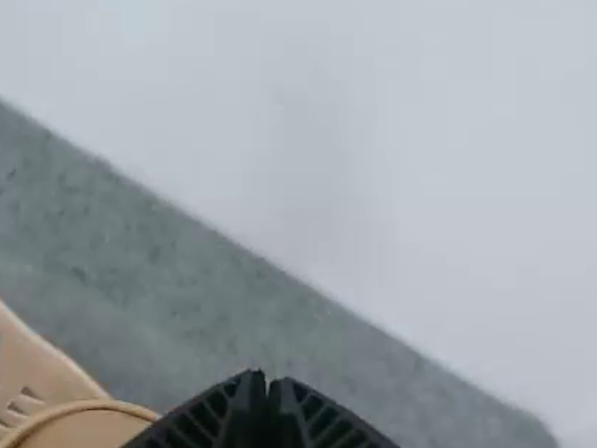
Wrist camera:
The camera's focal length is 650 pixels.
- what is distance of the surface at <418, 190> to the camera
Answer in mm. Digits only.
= 475
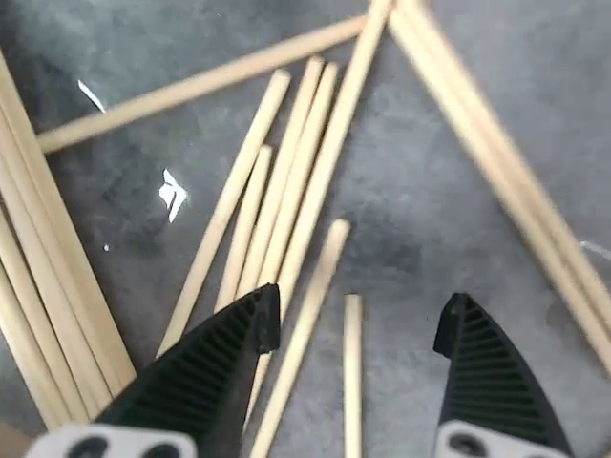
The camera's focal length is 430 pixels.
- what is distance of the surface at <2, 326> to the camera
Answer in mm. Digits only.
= 144
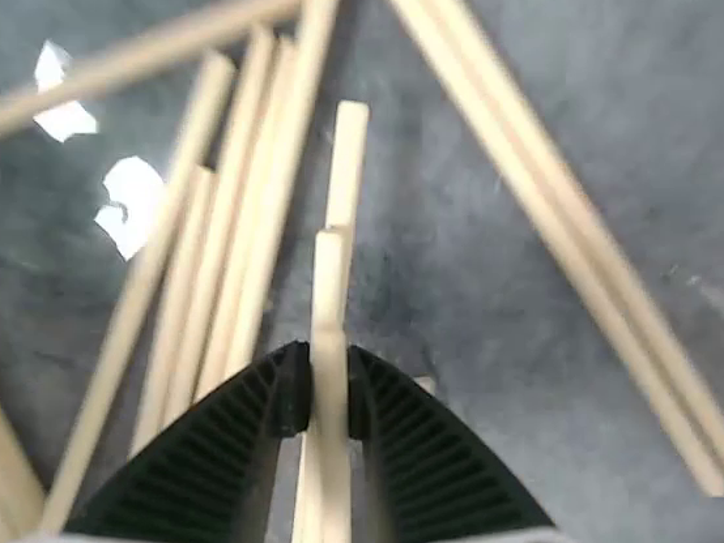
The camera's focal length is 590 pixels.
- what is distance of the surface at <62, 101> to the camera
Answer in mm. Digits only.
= 125
